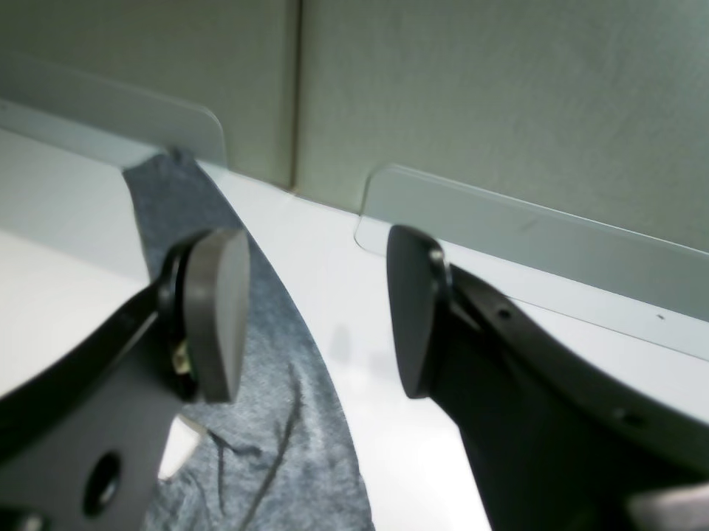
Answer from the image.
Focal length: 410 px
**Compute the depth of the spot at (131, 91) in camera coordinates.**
530 millimeters

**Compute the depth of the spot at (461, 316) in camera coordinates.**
84 millimeters

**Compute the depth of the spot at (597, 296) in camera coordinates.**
585 millimeters

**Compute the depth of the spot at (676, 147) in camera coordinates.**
435 millimeters

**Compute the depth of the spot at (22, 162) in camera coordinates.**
524 millimeters

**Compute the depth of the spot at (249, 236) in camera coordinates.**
519 millimeters

